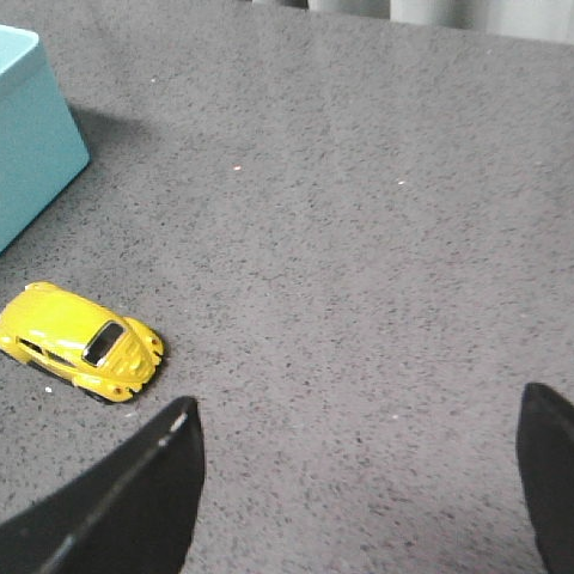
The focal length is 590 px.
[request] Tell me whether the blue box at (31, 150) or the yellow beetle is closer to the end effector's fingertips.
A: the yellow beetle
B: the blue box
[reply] A
